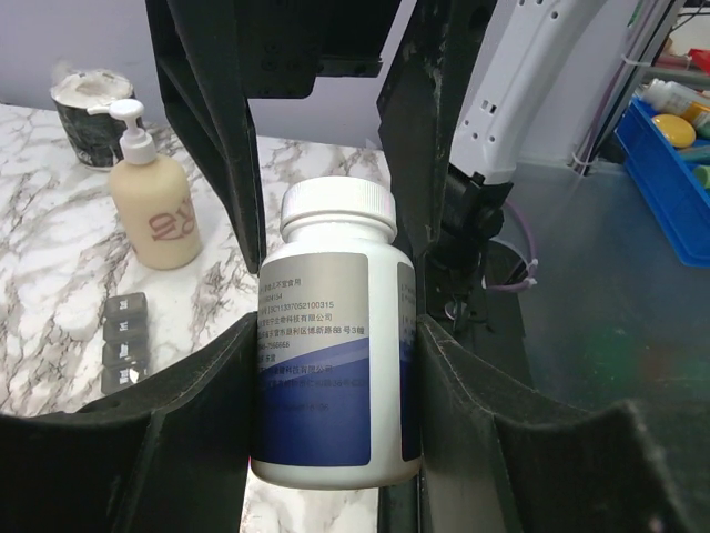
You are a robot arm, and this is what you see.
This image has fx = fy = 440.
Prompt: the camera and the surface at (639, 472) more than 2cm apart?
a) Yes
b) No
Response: a)

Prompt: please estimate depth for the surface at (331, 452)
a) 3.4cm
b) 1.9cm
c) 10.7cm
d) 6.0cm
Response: c)

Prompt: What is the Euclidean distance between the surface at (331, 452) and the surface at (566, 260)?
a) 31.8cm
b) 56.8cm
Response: b)

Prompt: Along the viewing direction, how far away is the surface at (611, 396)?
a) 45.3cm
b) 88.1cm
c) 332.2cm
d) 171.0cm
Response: a)

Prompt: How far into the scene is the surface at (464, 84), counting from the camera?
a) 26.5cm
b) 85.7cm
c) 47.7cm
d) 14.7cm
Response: d)

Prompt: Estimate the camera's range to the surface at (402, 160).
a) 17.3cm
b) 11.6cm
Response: a)

